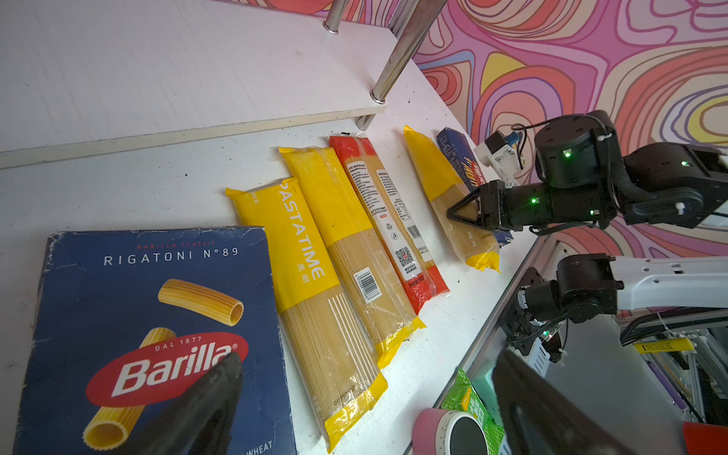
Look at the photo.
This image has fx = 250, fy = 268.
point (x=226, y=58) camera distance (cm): 32.1
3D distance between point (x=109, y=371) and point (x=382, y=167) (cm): 38.3
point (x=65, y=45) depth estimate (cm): 23.5
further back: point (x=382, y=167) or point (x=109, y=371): point (x=382, y=167)
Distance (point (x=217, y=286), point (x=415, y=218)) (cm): 33.5
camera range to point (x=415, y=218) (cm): 46.3
